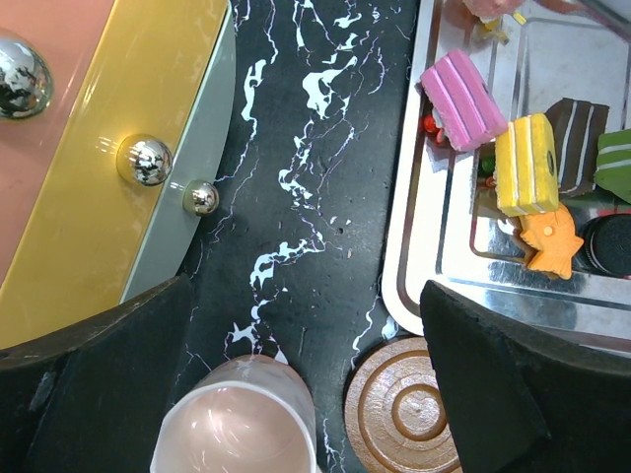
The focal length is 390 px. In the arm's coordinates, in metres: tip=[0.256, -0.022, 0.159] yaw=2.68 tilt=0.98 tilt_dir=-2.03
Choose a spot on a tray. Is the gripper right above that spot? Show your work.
Tray: at (446, 238)
Going straight down, the gripper lands at: (307, 285)
Error right in the picture ≈ 0.105 m
Error up in the picture ≈ 0.036 m
Picture right, in the arm's axes = (cos(yaw), sin(yaw)) = (cos(2.68), sin(2.68)) = (-0.895, 0.445)
Picture up, in the arm's axes = (-sin(yaw), cos(yaw)) = (-0.445, -0.895)
Move = error right × picture right + error up × picture up = 0.105 × (-0.895, 0.445) + 0.036 × (-0.445, -0.895) = (-0.110, 0.015) m
Target = tip + move = (0.256, -0.022) + (-0.110, 0.015) = (0.146, -0.007) m
Distance to move = √((-0.110)² + 0.015²) = 0.111 m
Lined up (within 0.02 m)? 0.111 ≥ 0.02, so no
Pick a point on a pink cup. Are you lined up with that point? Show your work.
Pink cup: at (246, 421)
Going straight down, the gripper lands at: (307, 285)
Error right in the picture ≈ -0.044 m
Error up in the picture ≈ -0.099 m
Picture right, in the arm's axes = (cos(yaw), sin(yaw)) = (cos(2.68), sin(2.68)) = (-0.895, 0.445)
Picture up, in the arm's axes = (-sin(yaw), cos(yaw)) = (-0.445, -0.895)
Move = error right × picture right + error up × picture up = -0.044 × (-0.895, 0.445) + (-0.099) × (-0.445, -0.895) = (0.083, 0.069) m
Target = tip + move = (0.256, -0.022) + (0.083, 0.069) = (0.339, 0.047) m
Distance to move = √(0.083² + 0.069²) = 0.108 m
Lined up (within 0.02 m)? 0.108 ≥ 0.02, so no
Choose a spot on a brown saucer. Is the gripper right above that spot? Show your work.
Brown saucer: at (395, 419)
Going straight down, the gripper lands at: (307, 285)
Error right in the picture ≈ 0.064 m
Error up in the picture ≈ -0.095 m
Picture right, in the arm's axes = (cos(yaw), sin(yaw)) = (cos(2.68), sin(2.68)) = (-0.895, 0.445)
Picture up, in the arm's axes = (-sin(yaw), cos(yaw)) = (-0.445, -0.895)
Move = error right × picture right + error up × picture up = 0.064 × (-0.895, 0.445) + (-0.095) × (-0.445, -0.895) = (-0.015, 0.114) m
Target = tip + move = (0.256, -0.022) + (-0.015, 0.114) = (0.241, 0.092) m
Distance to move = √((-0.015)² + 0.114²) = 0.115 m
Lined up (within 0.02 m)? 0.115 ≥ 0.02, so no
